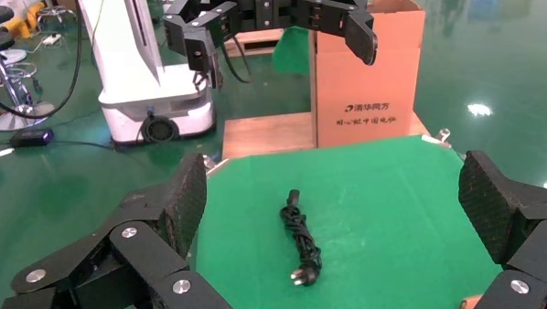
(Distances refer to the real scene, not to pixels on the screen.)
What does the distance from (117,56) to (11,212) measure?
81.1 centimetres

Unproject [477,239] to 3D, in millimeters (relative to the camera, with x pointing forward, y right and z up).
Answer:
(686, 367, -154)

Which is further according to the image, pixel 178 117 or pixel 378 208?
pixel 178 117

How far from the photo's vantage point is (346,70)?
4.410 feet

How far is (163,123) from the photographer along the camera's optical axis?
2039mm

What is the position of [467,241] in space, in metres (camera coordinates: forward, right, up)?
(0.688, 0.349, -0.157)

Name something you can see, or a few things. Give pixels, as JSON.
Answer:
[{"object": "tall carton", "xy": [364, 71]}, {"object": "coiled power cord", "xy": [300, 241]}]

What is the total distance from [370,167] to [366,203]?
122 mm

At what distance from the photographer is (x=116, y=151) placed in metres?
2.137

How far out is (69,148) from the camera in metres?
2.195

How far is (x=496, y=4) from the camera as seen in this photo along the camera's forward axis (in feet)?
10.258

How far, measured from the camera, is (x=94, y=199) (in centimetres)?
184.5

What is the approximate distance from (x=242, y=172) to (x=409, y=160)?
1.260 ft

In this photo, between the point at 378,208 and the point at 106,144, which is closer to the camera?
the point at 378,208

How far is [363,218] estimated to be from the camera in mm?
765

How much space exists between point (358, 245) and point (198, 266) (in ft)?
0.928

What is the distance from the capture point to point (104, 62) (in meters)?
1.821

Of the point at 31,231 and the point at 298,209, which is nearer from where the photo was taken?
the point at 298,209
